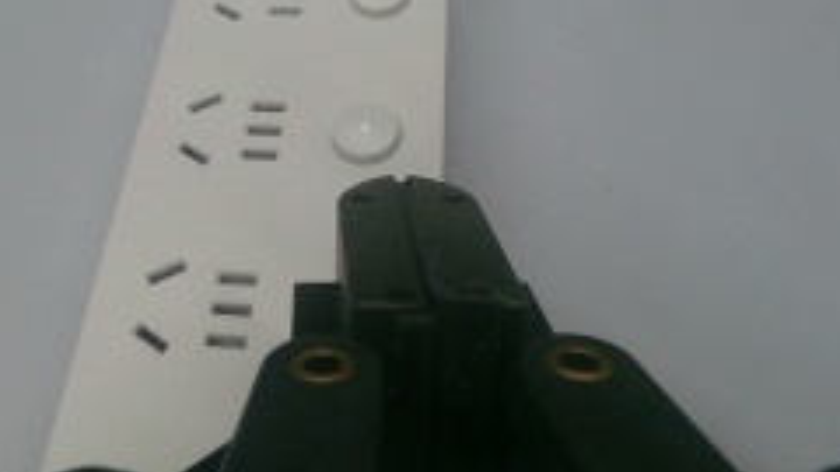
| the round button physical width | 1.4 centimeters |
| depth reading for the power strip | 16.8 centimeters |
